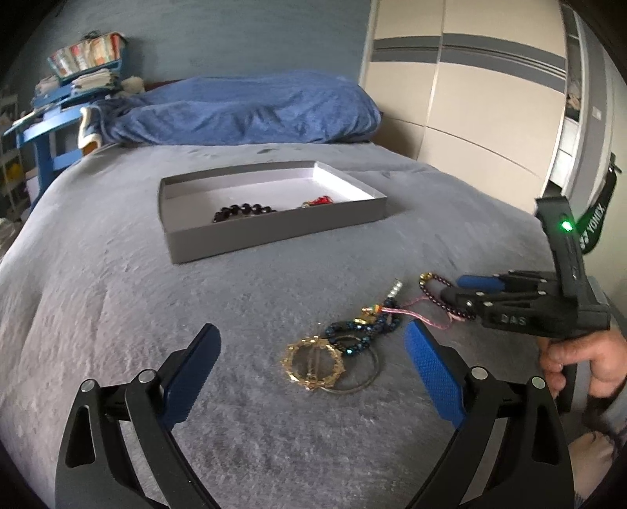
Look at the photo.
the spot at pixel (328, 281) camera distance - 22.1 cm.
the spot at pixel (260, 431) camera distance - 10.6 cm.
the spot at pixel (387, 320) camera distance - 18.1 cm.
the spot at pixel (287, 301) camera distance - 19.3 cm.
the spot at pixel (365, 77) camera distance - 169.8 cm.
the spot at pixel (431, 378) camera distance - 7.8 cm.
